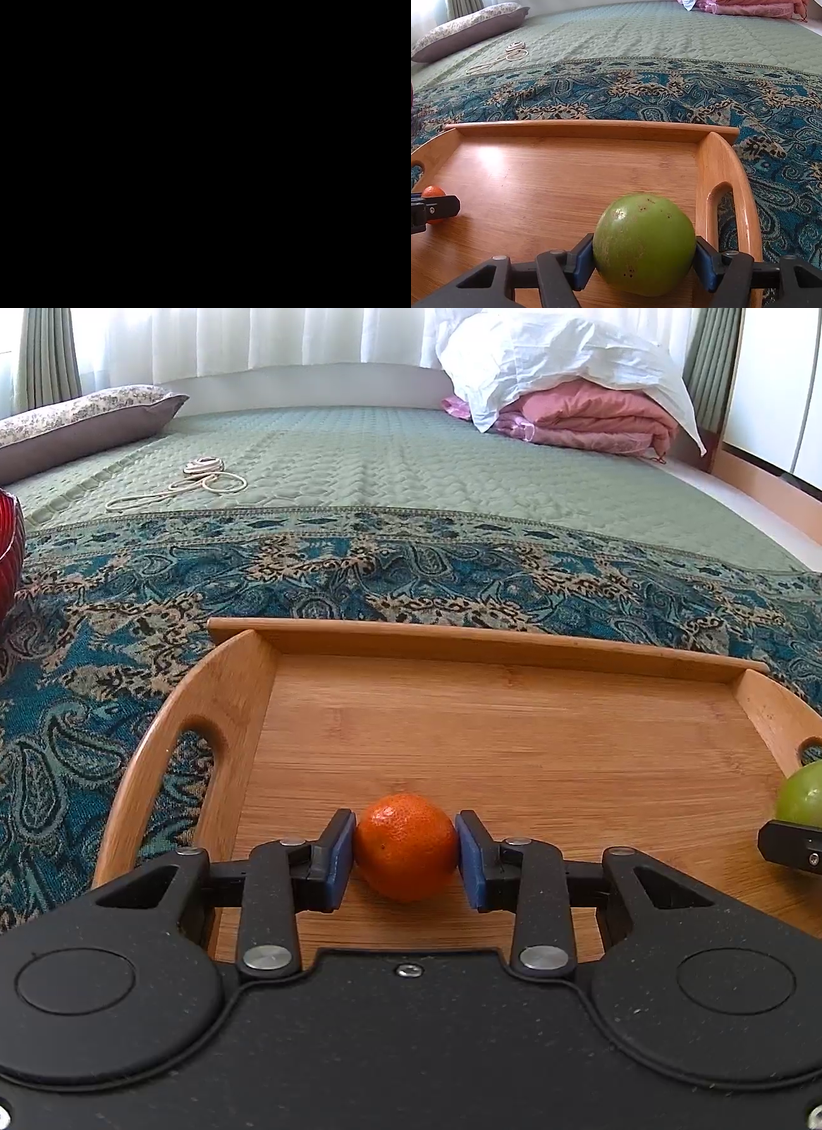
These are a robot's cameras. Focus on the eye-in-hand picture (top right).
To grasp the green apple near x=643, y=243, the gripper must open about 46 mm.
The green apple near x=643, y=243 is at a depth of 107 mm.
